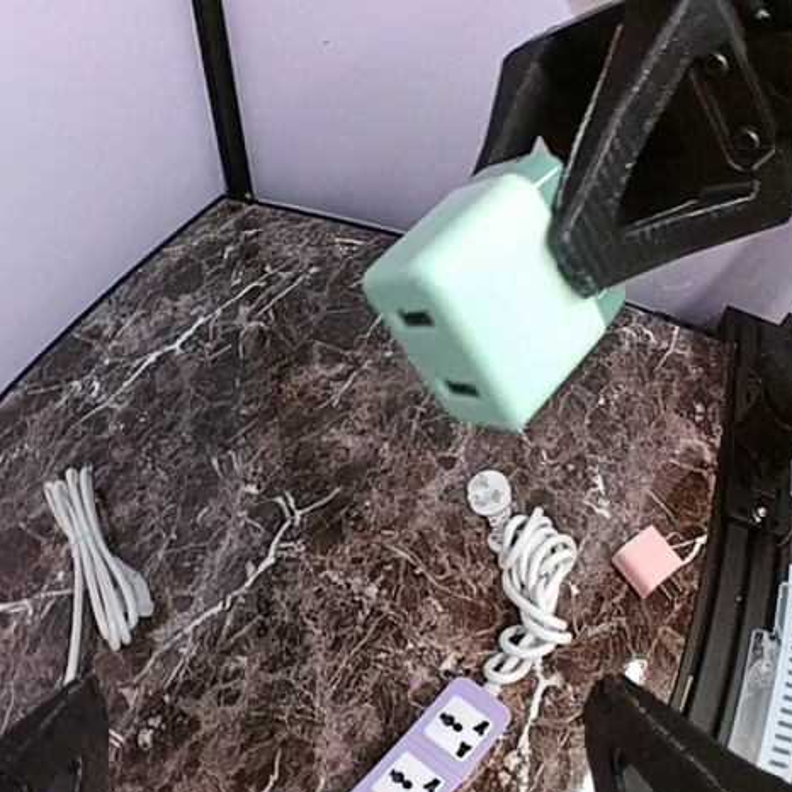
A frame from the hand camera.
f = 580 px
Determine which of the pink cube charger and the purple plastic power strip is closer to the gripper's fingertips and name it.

the purple plastic power strip

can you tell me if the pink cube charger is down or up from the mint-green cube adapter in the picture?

down

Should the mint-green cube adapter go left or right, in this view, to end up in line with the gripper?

left

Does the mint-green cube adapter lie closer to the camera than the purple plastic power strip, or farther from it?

closer

